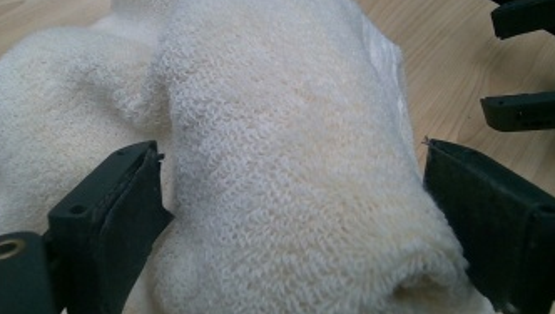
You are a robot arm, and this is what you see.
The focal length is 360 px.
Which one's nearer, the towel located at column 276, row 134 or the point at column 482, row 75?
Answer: That's the towel located at column 276, row 134.
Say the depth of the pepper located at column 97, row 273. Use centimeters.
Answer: No pepper in view, so I can't say.
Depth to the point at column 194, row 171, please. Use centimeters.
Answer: The point at column 194, row 171 sits about 8.6 centimetres away.
